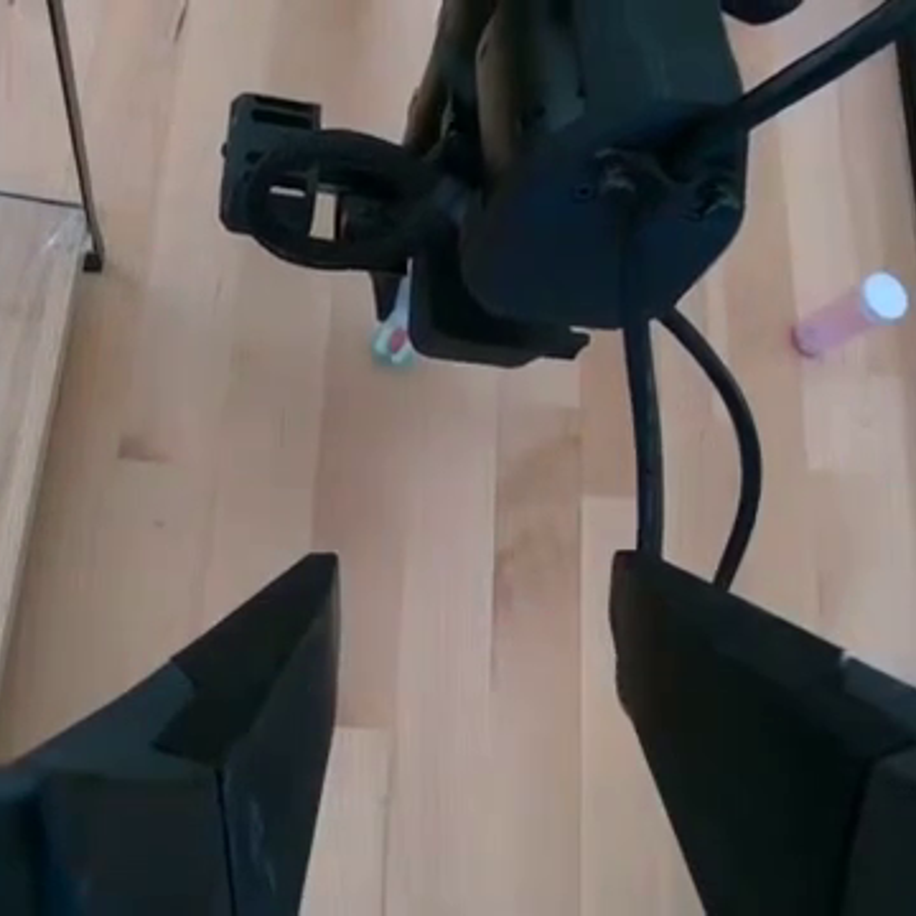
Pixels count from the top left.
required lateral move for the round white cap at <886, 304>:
right
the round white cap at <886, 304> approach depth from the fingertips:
14 inches
